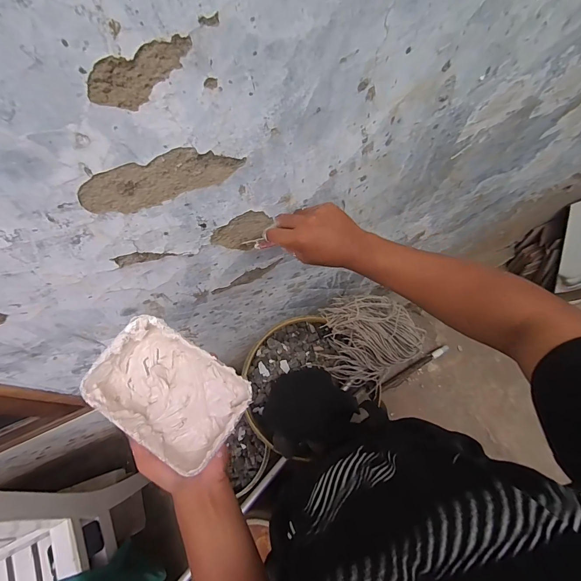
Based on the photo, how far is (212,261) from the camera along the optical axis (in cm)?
56.4

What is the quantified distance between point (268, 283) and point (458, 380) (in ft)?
3.729

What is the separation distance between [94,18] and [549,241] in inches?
68.41

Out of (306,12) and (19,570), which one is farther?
(19,570)

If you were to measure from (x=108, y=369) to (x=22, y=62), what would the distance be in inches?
11.87

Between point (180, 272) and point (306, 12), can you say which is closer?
point (306, 12)

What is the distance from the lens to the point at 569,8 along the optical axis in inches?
16.84

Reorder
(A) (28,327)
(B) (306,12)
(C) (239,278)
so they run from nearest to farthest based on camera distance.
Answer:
(B) (306,12) → (A) (28,327) → (C) (239,278)

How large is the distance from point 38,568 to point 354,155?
133.3 cm

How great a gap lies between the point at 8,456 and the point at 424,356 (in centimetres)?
153.5

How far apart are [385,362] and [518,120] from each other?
0.520 m

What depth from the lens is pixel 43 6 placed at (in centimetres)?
21.9

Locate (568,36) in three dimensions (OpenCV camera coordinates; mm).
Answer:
(388, -355, 473)

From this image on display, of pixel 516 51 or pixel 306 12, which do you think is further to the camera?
pixel 516 51

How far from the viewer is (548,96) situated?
1.934 ft

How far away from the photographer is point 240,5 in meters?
0.266

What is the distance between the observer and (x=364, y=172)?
531mm

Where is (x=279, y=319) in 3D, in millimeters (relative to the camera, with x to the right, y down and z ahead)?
(-31, 79, 938)

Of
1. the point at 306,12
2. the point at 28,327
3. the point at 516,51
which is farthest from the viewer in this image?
the point at 28,327

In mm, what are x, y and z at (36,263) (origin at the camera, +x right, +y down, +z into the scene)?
(-300, -32, 400)

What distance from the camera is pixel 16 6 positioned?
0.701ft

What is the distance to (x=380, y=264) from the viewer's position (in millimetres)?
442

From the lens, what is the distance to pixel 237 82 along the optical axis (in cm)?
31.7
